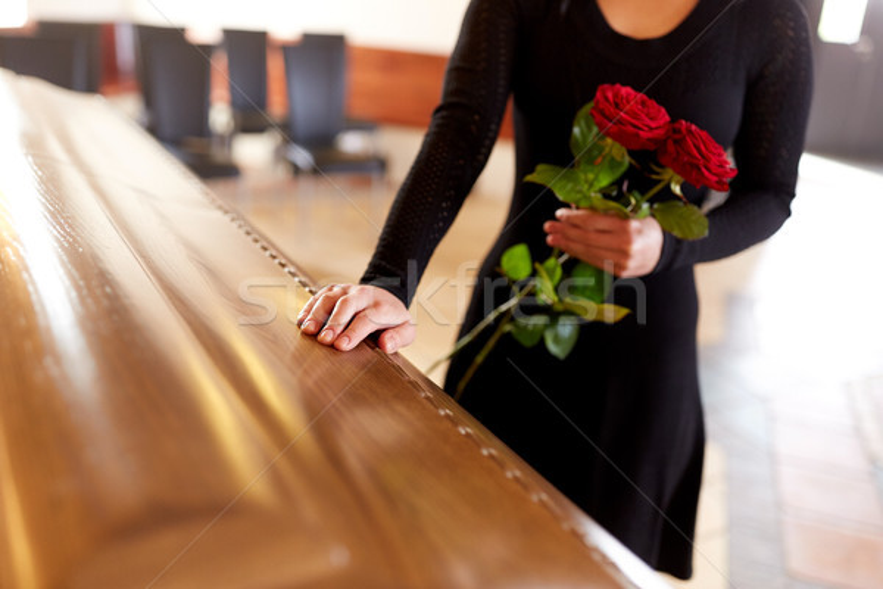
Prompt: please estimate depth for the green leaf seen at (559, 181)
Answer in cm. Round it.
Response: 130 cm.

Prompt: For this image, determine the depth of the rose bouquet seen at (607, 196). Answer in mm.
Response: 1409 mm.

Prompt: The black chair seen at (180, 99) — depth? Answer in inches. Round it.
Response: 166 in.

